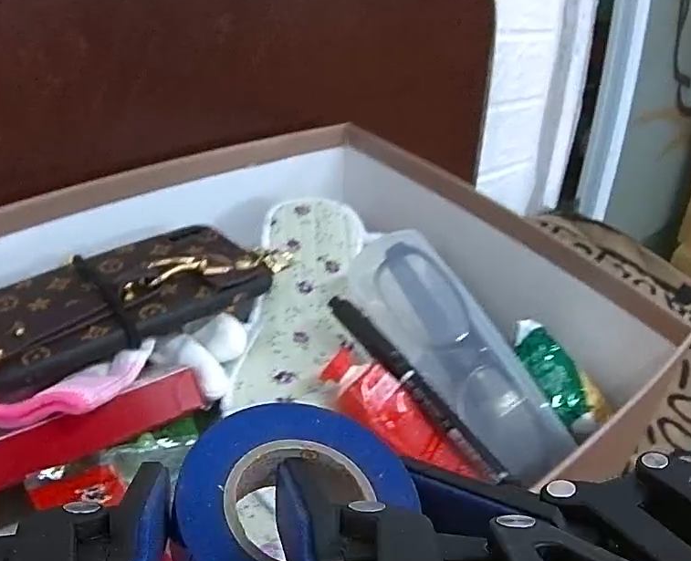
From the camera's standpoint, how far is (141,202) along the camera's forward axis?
0.36 meters

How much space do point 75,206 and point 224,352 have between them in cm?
12.1

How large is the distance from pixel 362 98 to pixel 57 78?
0.22 metres

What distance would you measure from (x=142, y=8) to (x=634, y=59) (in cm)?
64.9

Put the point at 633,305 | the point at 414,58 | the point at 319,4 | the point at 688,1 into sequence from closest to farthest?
1. the point at 633,305
2. the point at 319,4
3. the point at 414,58
4. the point at 688,1

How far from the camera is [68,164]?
1.094 ft

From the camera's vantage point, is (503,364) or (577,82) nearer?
(503,364)

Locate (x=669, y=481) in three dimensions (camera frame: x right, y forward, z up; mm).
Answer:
(77, 141, -44)

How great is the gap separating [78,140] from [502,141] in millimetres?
475

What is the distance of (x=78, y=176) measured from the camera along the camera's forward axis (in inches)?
13.41

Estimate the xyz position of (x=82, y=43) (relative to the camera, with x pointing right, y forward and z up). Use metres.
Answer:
(-0.128, 0.311, 0.122)

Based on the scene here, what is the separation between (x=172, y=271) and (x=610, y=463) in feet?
0.72

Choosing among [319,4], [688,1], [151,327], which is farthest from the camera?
[688,1]

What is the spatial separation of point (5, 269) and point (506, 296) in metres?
0.27

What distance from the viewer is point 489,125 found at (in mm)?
664

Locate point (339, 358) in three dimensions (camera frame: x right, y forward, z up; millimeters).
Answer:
(-2, 279, -32)

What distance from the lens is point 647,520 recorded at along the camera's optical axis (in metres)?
0.13

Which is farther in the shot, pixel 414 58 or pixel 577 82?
pixel 577 82

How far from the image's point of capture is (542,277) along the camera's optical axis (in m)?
0.36

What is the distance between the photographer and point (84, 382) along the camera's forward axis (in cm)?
24.3

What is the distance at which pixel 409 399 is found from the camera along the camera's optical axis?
0.946ft

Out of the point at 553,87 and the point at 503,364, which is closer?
the point at 503,364

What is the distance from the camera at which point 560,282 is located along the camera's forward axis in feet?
1.16
